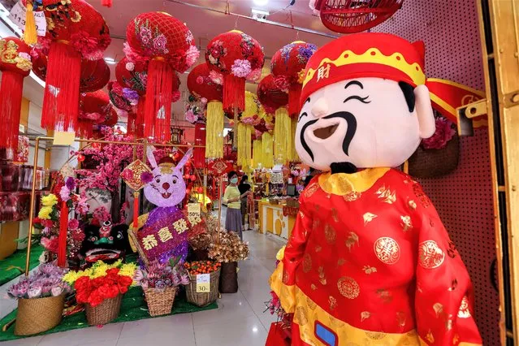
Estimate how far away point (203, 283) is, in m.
2.727
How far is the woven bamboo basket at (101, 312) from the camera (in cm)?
241.0
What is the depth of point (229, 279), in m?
3.158
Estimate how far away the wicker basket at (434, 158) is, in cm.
120.5
